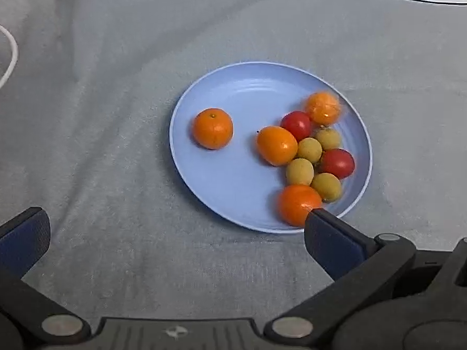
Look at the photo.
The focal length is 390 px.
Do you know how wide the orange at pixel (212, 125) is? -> 3.8 cm
